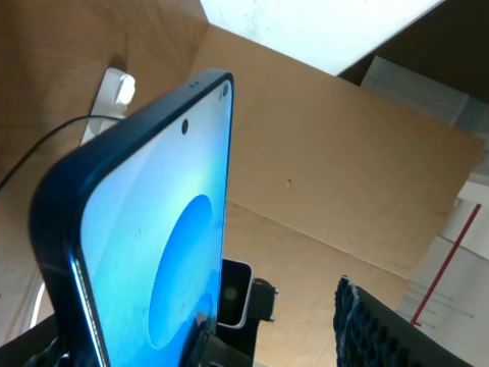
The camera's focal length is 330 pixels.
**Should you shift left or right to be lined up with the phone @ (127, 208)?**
It's left for the phone @ (127, 208).

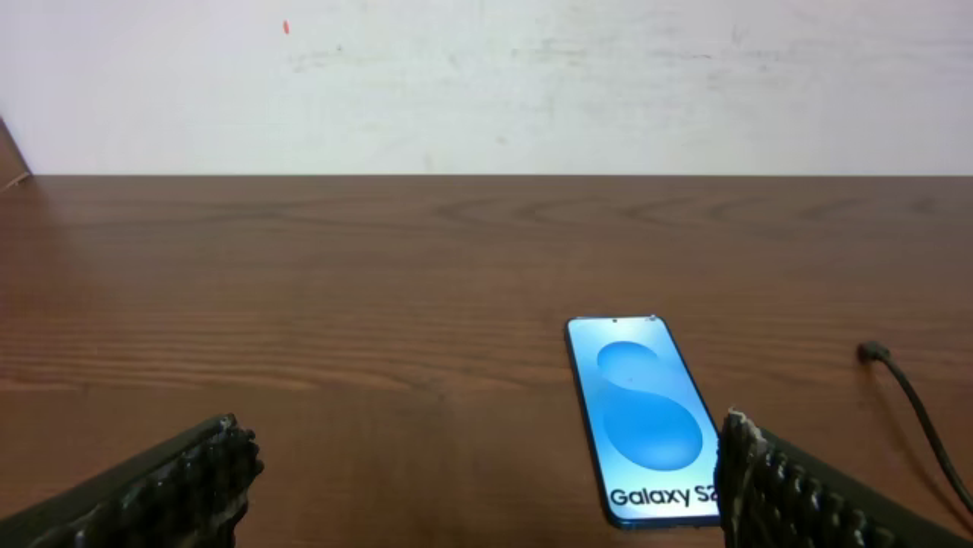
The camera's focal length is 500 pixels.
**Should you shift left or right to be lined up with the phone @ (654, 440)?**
It's right for the phone @ (654, 440).

